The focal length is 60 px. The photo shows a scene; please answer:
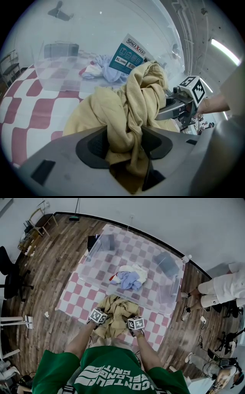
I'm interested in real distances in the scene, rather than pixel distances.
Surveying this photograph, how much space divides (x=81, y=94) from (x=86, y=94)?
1.7cm

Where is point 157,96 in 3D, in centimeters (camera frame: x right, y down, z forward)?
(8.7, -0.4, 13.3)

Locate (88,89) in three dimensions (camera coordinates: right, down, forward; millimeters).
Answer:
(-128, -29, 194)

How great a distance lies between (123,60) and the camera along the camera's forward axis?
0.449ft

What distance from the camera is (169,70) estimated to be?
99.9 centimetres

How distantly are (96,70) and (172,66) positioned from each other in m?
1.476

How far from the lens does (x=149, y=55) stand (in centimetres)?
13.8

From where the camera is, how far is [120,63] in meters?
0.143

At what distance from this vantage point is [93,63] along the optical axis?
0.226 metres

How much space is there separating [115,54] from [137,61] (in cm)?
6.7

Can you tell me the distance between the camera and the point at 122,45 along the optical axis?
10.4 cm

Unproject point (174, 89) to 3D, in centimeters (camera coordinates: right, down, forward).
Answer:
(18.8, -3.1, 17.3)

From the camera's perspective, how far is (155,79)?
0.459ft

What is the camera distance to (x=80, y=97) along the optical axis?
0.521 feet

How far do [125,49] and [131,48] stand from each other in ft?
0.048

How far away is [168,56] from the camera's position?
88.7cm
